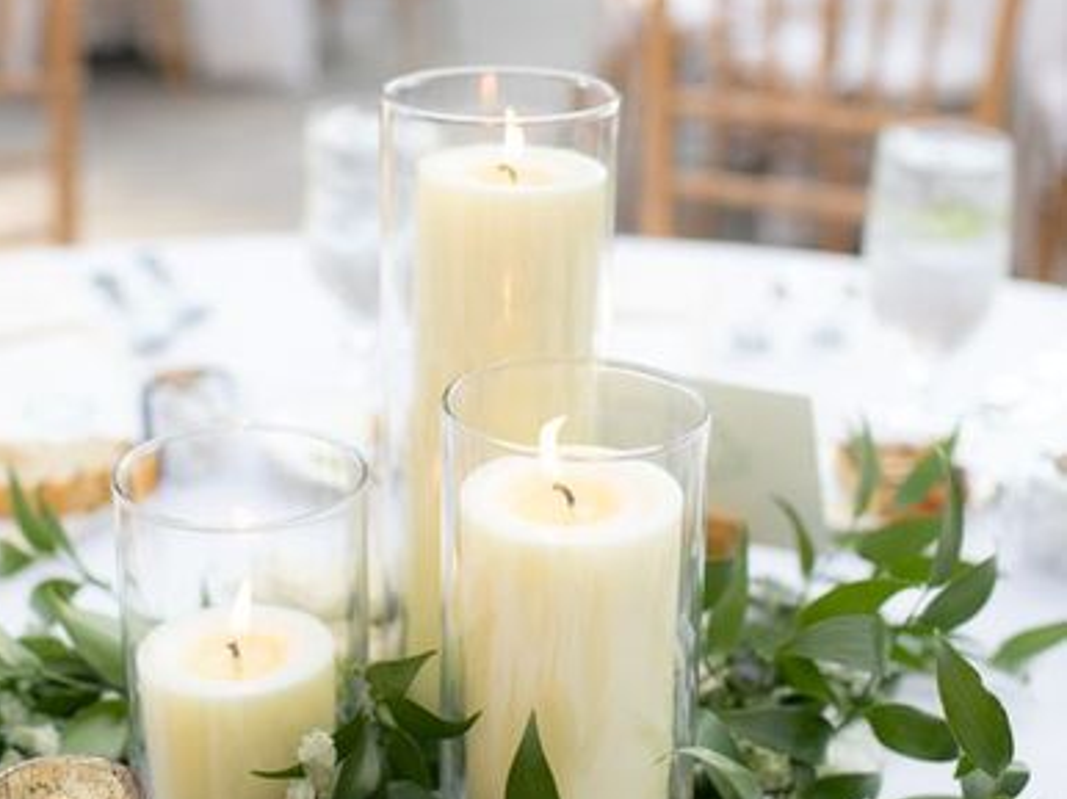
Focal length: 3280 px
**Question:** please estimate depth for the white pillar candle at pixel (x=496, y=297)
a: 1.27 metres
b: 1.87 metres
c: 2.74 metres
**Answer:** a

**Question:** Need the farther of the bread slice on plate at pixel (x=37, y=474) and the tall pillar candle in glass cylinder at pixel (x=479, y=275) from the camera.
a: the tall pillar candle in glass cylinder
b: the bread slice on plate
**Answer:** b

**Question:** How far is the spot at (x=308, y=775) from where the picture was taken?
a: 1.17 metres
b: 1.98 metres
c: 0.70 metres
d: 3.33 metres
**Answer:** a

**Question:** Could you tell me how far apart the spot at (x=360, y=789) and the bread slice on plate at pixel (x=37, y=474) really are?
a: 0.22 metres
b: 0.40 metres
**Answer:** b

**Question:** distance from the tall pillar candle in glass cylinder at pixel (x=479, y=275) to the white pillar candle at pixel (x=496, y=297)?
**Answer:** 0.01 metres.

**Question:** Camera distance of the spot at (x=360, y=789)?
a: 1.17 metres
b: 0.65 metres
**Answer:** a

**Question:** Does the gap between the lens and the spot at (x=521, y=689) exceed 0.7 metres?
a: Yes
b: No
**Answer:** a

